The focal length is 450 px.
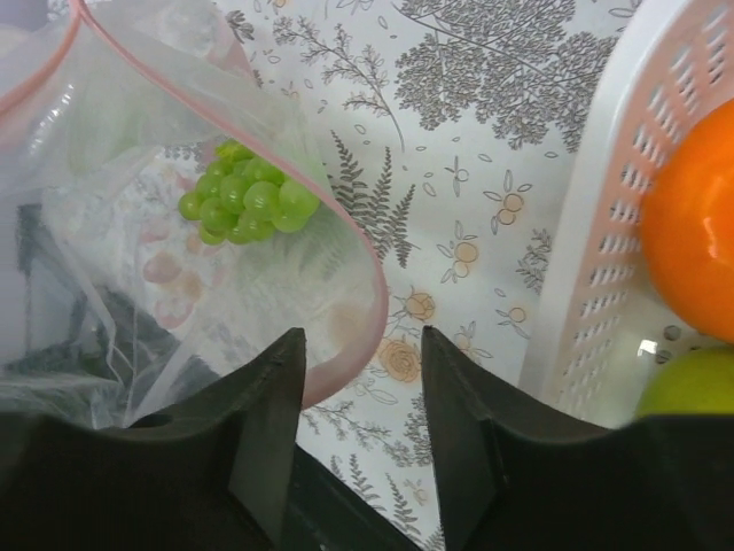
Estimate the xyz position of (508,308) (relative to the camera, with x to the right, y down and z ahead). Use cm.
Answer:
(7.5, 1.5, 24.0)

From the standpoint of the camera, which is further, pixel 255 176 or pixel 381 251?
pixel 381 251

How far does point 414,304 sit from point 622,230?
0.134m

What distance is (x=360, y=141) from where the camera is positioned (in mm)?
276

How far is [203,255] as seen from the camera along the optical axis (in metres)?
0.382

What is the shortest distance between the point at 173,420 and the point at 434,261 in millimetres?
202

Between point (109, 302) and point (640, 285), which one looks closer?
point (640, 285)

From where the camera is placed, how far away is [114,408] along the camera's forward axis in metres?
0.402

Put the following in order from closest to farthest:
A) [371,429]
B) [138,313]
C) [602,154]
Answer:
[602,154] → [371,429] → [138,313]

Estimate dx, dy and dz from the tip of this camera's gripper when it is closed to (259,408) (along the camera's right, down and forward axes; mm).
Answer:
(-20, 6, -61)

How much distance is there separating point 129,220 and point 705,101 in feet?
1.488

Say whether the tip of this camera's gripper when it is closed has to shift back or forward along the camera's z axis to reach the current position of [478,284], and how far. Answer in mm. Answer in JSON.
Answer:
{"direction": "forward", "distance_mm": 98}

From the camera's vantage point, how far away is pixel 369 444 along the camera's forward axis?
0.311 metres

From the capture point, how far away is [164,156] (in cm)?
39.1

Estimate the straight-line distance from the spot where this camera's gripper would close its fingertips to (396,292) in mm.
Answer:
131

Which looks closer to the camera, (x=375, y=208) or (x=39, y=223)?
(x=375, y=208)

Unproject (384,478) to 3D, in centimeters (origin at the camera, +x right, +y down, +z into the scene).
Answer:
(1.2, 13.5, 30.7)

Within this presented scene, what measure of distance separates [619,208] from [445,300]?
0.124 m

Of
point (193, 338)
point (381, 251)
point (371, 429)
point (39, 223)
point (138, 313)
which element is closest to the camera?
point (381, 251)

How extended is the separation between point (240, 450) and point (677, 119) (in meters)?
0.178

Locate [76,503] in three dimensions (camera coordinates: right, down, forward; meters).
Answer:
(-0.026, 0.020, 0.039)

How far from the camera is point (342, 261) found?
298 millimetres

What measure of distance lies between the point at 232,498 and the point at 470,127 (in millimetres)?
214

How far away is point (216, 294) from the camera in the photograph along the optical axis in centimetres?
38.1

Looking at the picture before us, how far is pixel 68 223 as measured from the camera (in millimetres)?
518

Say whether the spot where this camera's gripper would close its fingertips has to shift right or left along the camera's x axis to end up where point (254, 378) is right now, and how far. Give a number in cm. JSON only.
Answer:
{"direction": "left", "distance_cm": 2.3}

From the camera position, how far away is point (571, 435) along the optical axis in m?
0.065
